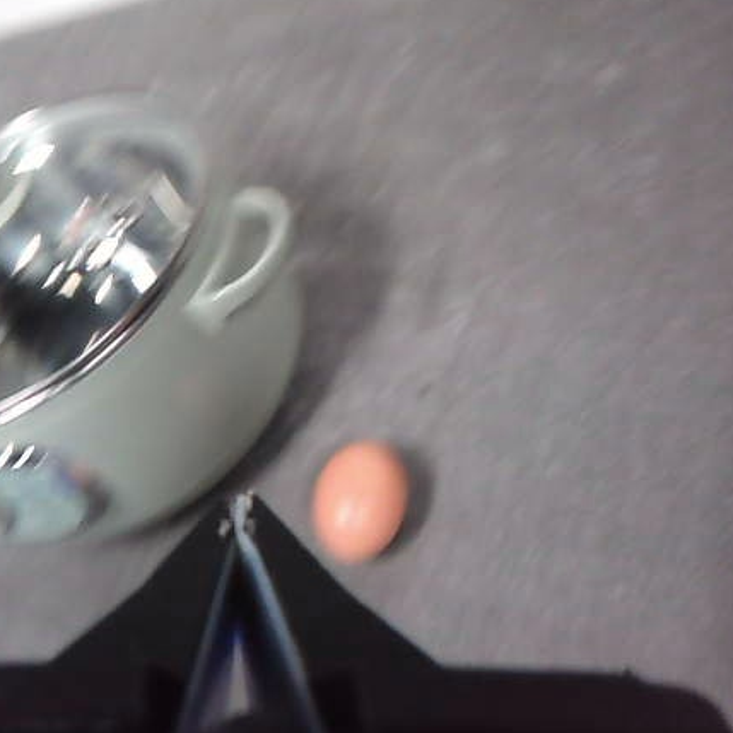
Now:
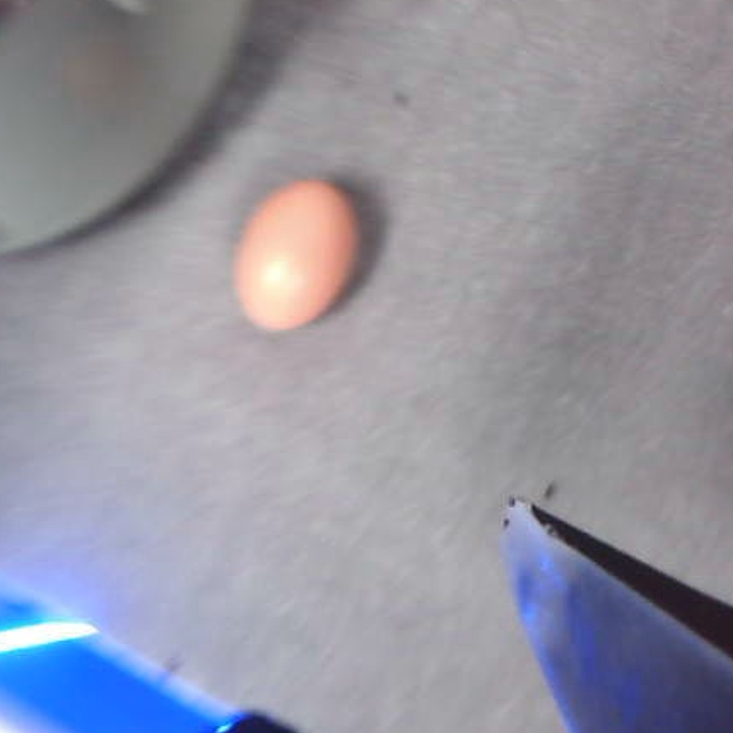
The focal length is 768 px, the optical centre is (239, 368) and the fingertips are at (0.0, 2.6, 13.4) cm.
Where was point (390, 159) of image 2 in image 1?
[422, 433]
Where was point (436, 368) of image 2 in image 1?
[496, 583]
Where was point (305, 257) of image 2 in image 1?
[367, 502]
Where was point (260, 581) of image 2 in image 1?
out of view
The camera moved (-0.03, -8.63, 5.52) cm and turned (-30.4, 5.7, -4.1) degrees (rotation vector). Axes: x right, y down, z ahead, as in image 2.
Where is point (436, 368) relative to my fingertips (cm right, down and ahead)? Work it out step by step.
Same point in image 1: (496, 583)
Lens distortion: small
Without the rotation = (496, 583) rotated by (30.4, -5.7, 4.1) degrees = (409, 180)
Parallax in y = 180 - 368 = -188 px
Pixels from centre = 180 - 368 = -188 px
Depth = (focal length · move down - pixels from centre · move ahead) / parallax = (768 · (-8.63) - (-188) · 5.52) / (-188) = (-6627.84 - (-1037.76)) / (-188) = -5590.08 / (-188) = 29.7 cm
Right of the camera = (x - centre x) · depth / focal length = (436 - 239) · 29.7 / 768 = 7.6 cm
Down from the camera = (y - centre y) · depth / focal length = (368 - 368) · 29.7 / 768 = 0.0 cm
From the fingertips = (right, down, depth) - fingertips = (7.6, 0.0, 29.7) - (0.0, 2.6, 13.4) = (7.6, -2.6, 16.3) cm
Would closing now pinch that exact spot? no
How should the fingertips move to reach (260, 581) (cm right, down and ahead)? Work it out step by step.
Same point in image 1: out of view, so can't triangulate
Depth by eye ≈ 30.9 cm
Right of the camera = (x - centre x) · depth / focal length = (260 - 239) · 30.9 / 768 = 0.8 cm
Down from the camera = (y - centre y) · depth / focal length = (581 - 368) · 30.9 / 768 = 8.6 cm
From the fingertips = (right, down, depth) - fingertips = (0.8, 8.6, 30.9) - (0.0, 2.6, 13.4) = (0.8, 6.0, 17.5) cm
Would closing now pinch that exact spot? no
